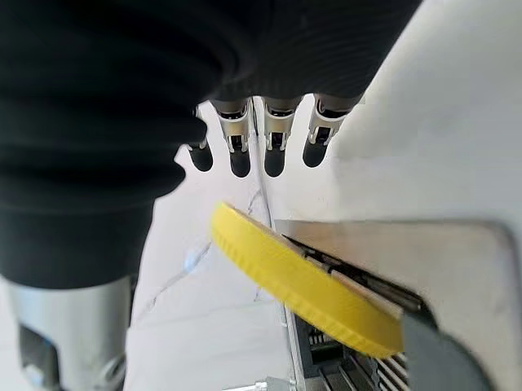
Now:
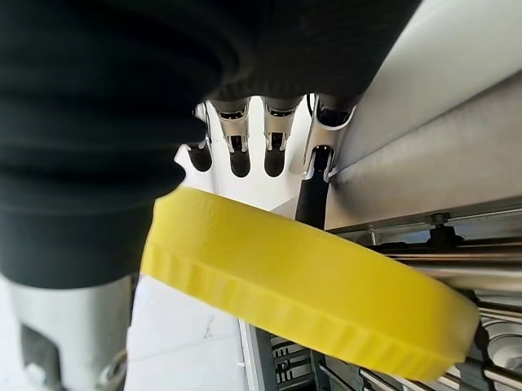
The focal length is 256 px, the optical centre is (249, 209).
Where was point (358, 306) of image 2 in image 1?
[324, 310]
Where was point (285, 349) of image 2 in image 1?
hidden
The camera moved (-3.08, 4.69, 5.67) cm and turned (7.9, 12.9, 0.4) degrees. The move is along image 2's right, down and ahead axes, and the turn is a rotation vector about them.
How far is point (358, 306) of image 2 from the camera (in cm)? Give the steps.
Same point in image 1: (324, 310)
Lens distortion: small
With the camera's turn undone = (324, 310) rotated by (-7.9, -12.9, -0.4) degrees = (268, 348)
Disparity in x = 268 − 358 = -90 px
Pixels from centre = 268 − 249 = 19 px
Depth = (focal length × move right − pixels from centre × move ahead) ÷ disparity = (256 × (-3.08) − 19 × 5.67) ÷ (-90) = (-788.48 − 107.73) ÷ (-90) = -896.21 ÷ (-90) = 10.0 cm
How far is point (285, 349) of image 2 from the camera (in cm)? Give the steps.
Same point in image 1: hidden, so can't triangulate
Depth ≈ 34.2 cm
